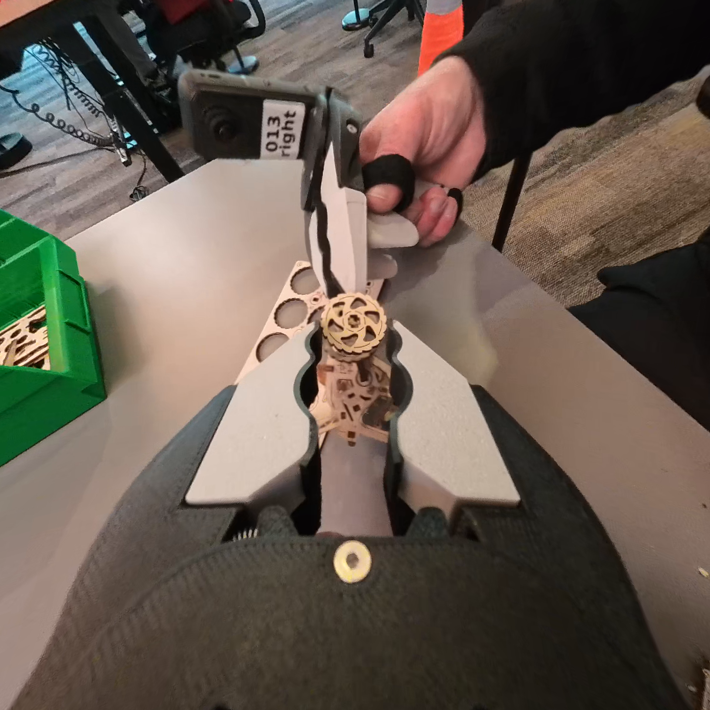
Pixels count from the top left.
**Question:** What is the depth value of the bench near (192, 238)?
**Answer:** 0.350 metres

**Question:** Let me know the depth of the surface at (684, 65).
**Answer:** 0.224 metres

**Question:** If I'm looking through this camera, how far away is the surface at (697, 375)?
**Answer:** 0.193 metres

**Question:** Tell me how far into the scene the surface at (43, 314) sits, measured from the camera.
**Answer:** 0.329 metres

**Question:** Compared with the surface at (608, 421), is the surface at (108, 196) closer to the camera? Reply YES or NO.
**Answer:** NO

